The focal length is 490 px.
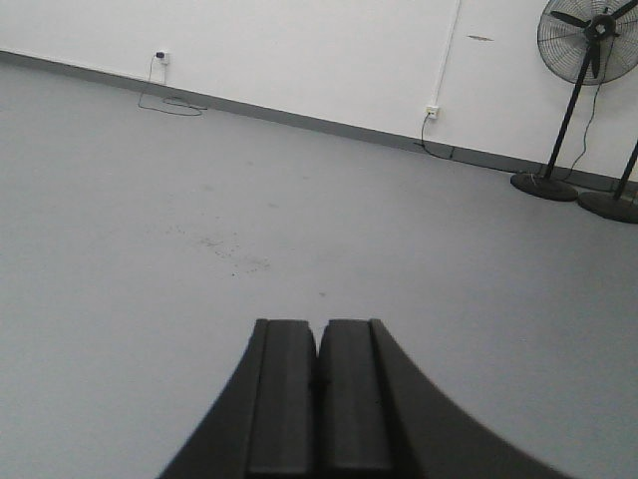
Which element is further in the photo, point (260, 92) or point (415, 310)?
point (260, 92)

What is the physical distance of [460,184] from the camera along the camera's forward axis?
3089 millimetres

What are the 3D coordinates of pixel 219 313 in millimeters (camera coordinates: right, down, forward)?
(-311, 300, 1612)

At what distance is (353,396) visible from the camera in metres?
0.115

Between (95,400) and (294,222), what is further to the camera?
(294,222)

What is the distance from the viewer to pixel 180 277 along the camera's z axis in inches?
69.59

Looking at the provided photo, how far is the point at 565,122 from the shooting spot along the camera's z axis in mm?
3070

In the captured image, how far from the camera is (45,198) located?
85.70 inches

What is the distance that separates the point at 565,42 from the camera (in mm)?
2935

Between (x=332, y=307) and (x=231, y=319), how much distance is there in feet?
1.164

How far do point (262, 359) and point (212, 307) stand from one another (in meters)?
1.573

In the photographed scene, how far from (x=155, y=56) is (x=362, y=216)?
2419 mm

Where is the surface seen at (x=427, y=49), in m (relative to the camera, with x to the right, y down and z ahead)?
(0.745, -1.151, 3.315)

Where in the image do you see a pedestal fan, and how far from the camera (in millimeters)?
(588, 41), 2819 millimeters

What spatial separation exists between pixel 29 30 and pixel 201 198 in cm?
288.7

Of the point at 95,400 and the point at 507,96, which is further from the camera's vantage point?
the point at 507,96

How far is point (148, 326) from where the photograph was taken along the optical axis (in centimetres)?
150.9

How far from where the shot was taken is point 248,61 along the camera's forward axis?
145.48 inches
